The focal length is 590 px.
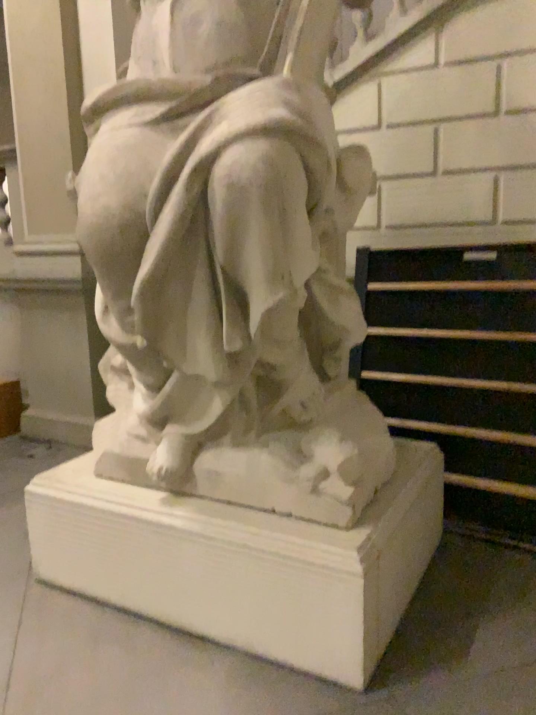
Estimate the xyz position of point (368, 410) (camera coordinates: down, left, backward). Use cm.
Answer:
(28, -47, -272)

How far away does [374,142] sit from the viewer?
12.0 ft

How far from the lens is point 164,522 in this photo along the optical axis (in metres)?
2.30

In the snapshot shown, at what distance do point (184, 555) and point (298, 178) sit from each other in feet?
4.77

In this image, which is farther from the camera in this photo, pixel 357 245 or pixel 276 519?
pixel 357 245

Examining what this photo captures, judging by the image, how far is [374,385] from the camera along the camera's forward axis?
3324mm

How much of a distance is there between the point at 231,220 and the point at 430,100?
2.31m

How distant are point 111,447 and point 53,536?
1.61ft

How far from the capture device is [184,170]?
1795 mm

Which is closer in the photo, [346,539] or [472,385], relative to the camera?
[346,539]

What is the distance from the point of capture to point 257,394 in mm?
2410

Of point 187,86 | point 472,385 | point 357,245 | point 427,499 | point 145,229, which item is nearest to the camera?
point 145,229

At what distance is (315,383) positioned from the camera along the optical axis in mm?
2396

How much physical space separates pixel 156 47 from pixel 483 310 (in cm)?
199

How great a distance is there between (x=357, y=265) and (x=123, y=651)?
228 centimetres

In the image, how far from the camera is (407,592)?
2.48 m

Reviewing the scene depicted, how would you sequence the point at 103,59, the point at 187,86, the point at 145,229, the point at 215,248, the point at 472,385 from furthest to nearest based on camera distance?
the point at 103,59
the point at 472,385
the point at 187,86
the point at 145,229
the point at 215,248

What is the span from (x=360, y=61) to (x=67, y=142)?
2.14 metres

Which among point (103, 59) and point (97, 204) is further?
point (103, 59)

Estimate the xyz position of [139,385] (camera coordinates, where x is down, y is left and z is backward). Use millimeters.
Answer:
(141, 502, -2346)

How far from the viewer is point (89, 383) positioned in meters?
4.49

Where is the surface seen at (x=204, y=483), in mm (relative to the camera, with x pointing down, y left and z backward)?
(532, 251, -2371)

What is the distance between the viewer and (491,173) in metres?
3.39
